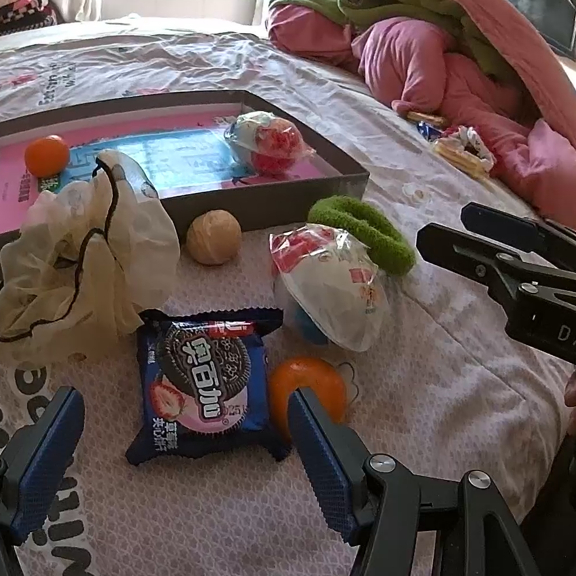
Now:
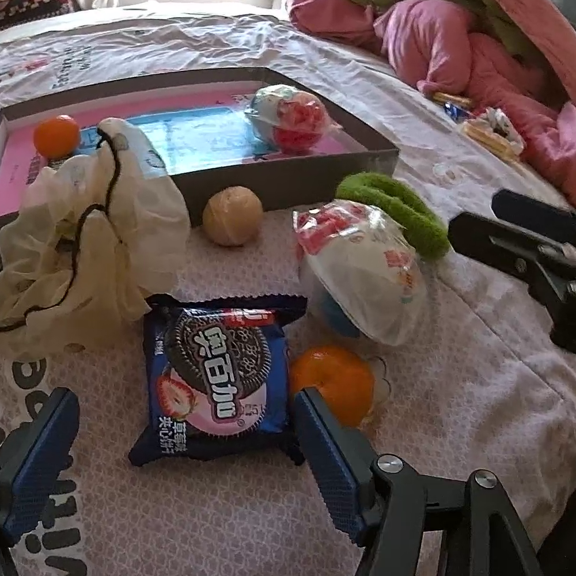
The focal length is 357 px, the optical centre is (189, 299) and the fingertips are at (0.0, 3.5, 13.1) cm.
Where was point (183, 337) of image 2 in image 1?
[172, 347]
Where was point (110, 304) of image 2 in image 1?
[108, 319]
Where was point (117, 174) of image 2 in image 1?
[115, 202]
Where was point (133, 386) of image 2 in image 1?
[127, 391]
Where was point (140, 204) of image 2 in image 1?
[134, 229]
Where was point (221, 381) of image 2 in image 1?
[207, 385]
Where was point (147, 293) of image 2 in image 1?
[140, 308]
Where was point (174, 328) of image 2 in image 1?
[164, 339]
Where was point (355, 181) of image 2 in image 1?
[327, 204]
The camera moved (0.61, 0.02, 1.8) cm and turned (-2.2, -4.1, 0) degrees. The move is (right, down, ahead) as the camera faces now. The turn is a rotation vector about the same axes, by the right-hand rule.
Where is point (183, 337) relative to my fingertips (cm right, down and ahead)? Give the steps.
Match in image 1: (172, 347)
Lens distortion: small
Corrected for the turn = (172, 347) rotated by (2.2, 4.1, 0) degrees = (198, 333)
Parallax in x = 198 − 183 = 15 px
Pixels from centre = 198 − 189 = 9 px
Depth = (focal length × move right − pixels from centre × move ahead) / parallax = (357 × 0.61 − 9 × 1.8) / 15 = (217.77 − 16.2) / 15 = 201.57 / 15 = 13.4 cm
Right of the camera = (x − centre x) × depth / focal length = (183 − 189) × 13.4 / 357 = -0.2 cm
Down from the camera = (y − centre y) × depth / focal length = (337 − 299) × 13.4 / 357 = 1.4 cm
From the fingertips = (right, down, depth) − fingertips = (-0.2, 1.4, 13.4) − (0.0, 3.5, 13.1) = (-0.2, -2.1, 0.3) cm
Between the fingers? no
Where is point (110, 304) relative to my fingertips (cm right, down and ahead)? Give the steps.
Match in image 1: (108, 319)
Lens distortion: small
Corrected for the turn = (108, 319) rotated by (2.2, 4.1, 0) degrees = (135, 305)
Parallax in x = 135 − 110 = 25 px
Pixels from centre = 135 − 189 = -54 px
Depth = (focal length × move right − pixels from centre × move ahead) / parallax = (357 × 0.61 − (-54) × 1.8) / 25 = (217.77 − (-97.2)) / 25 = 314.97 / 25 = 12.6 cm
Right of the camera = (x − centre x) × depth / focal length = (110 − 189) × 12.6 / 357 = -2.8 cm
Down from the camera = (y − centre y) × depth / focal length = (304 − 299) × 12.6 / 357 = 0.2 cm
From the fingertips = (right, down, depth) − fingertips = (-2.8, 0.2, 12.6) − (0.0, 3.5, 13.1) = (-2.8, -3.3, -0.5) cm
Between the fingers? no
